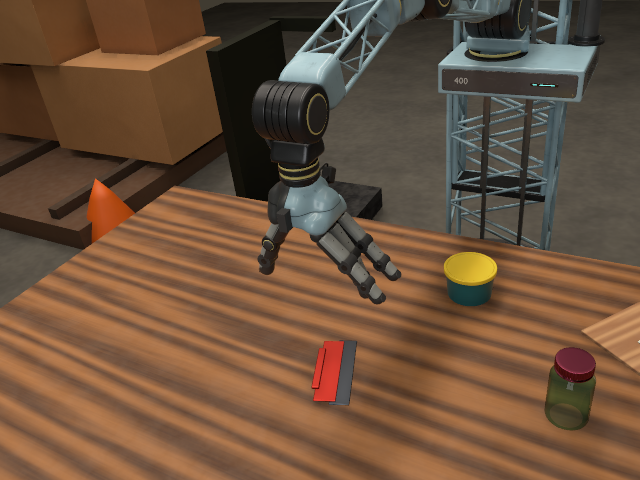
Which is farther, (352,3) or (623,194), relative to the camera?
(623,194)

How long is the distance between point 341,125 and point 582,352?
3.380 metres

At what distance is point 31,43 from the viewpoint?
3420mm

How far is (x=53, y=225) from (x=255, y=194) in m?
1.110

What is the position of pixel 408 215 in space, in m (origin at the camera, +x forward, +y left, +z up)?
(3.022, -0.450, 0.125)

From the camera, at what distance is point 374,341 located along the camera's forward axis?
114.2cm

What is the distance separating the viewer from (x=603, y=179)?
10.212 ft

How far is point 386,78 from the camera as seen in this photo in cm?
487.0

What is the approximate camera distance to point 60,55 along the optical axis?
3451 mm

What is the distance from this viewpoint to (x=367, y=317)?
3.947 feet

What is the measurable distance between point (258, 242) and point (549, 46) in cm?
91.5

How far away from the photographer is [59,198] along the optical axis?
335.7 centimetres

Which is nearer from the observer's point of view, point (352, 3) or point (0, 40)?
point (352, 3)

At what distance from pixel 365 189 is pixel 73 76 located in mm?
1838

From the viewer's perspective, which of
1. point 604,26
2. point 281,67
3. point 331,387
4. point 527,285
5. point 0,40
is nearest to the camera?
point 331,387

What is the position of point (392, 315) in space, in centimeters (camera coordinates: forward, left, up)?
(120.0, -14.6, -15.2)

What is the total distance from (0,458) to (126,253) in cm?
61.2

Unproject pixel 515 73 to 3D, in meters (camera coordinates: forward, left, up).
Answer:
(1.452, -0.478, 0.407)

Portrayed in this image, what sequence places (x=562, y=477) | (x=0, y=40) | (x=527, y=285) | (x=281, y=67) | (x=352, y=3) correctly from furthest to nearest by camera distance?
(x=0, y=40)
(x=281, y=67)
(x=527, y=285)
(x=352, y=3)
(x=562, y=477)

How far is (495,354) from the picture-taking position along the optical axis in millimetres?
1079

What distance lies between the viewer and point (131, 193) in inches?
130.33

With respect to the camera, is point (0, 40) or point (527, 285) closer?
point (527, 285)

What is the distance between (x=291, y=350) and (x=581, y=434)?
0.520 meters
